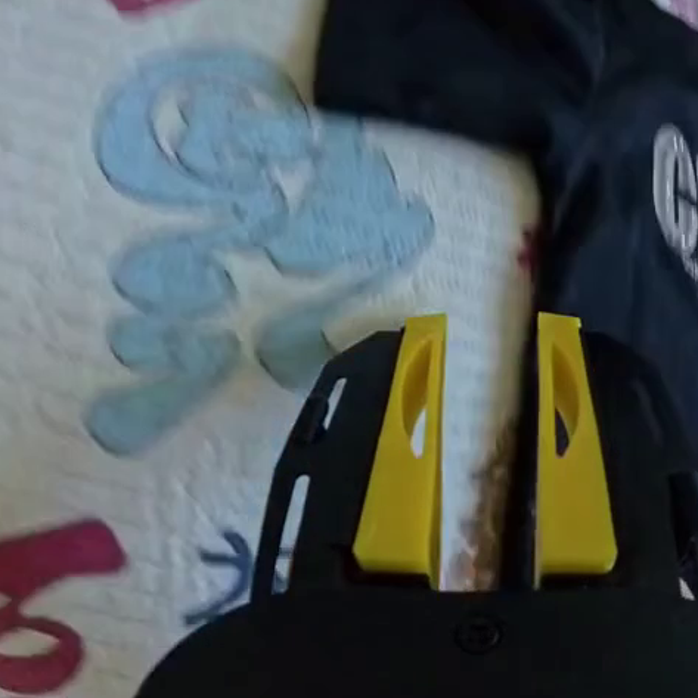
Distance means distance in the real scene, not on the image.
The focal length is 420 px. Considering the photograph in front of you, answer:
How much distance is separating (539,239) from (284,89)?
0.163 metres

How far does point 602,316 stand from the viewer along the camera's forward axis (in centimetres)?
22.0

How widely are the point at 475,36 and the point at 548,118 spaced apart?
0.068 meters

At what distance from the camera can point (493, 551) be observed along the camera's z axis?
20.4 cm

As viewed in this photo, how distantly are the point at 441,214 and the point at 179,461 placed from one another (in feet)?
0.548

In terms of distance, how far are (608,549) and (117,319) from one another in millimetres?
181

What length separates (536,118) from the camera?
196 millimetres

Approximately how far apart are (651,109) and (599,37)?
7.4cm

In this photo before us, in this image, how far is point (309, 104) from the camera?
185mm

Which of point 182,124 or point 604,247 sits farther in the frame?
point 604,247

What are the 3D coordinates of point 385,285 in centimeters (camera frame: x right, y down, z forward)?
(1.7, -3.0, 19.4)

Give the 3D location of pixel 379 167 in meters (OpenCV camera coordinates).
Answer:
(0.012, -0.089, 0.194)

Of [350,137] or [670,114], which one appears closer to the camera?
[350,137]

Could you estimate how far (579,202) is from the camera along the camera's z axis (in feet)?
0.685

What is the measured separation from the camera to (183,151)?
0.565 feet

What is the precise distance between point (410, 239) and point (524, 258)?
0.070m

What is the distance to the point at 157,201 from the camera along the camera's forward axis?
0.169m

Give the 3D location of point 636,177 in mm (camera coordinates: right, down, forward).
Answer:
(197, -122, 226)

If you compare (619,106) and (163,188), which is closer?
(163,188)

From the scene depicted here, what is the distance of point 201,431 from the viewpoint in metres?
0.171

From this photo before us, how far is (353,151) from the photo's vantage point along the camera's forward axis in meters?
0.190
